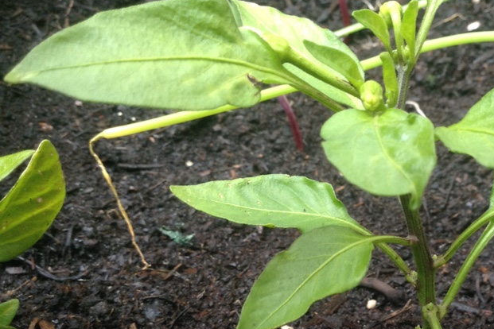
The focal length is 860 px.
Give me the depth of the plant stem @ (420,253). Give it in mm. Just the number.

273

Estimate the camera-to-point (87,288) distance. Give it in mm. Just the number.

357

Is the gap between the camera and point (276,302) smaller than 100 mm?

no

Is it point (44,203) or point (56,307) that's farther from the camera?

point (56,307)

